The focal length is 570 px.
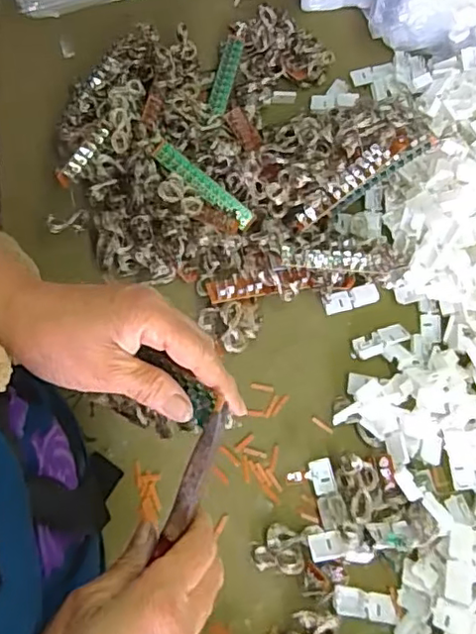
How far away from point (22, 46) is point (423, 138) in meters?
0.49

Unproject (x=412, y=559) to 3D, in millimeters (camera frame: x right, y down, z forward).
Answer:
(144, 190, 558)

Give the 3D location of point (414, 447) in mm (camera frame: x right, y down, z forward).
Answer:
(154, 103, 565)

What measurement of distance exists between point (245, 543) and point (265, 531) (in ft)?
0.06

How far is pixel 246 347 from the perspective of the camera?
0.58m

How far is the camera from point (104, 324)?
0.32 metres

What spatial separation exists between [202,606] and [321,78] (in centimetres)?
53.7

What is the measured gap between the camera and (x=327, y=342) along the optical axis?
1.912 ft

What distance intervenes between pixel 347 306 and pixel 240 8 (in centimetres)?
40.0

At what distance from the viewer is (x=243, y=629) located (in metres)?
0.54

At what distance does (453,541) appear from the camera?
54.6cm

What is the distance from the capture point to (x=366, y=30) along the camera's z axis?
2.194ft

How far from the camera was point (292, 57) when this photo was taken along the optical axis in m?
0.63

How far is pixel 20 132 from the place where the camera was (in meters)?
0.63

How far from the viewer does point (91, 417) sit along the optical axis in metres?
0.56

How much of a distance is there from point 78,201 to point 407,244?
34.3 centimetres

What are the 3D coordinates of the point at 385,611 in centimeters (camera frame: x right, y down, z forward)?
(11.7, 22.7, 55.1)

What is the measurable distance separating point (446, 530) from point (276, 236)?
287 millimetres
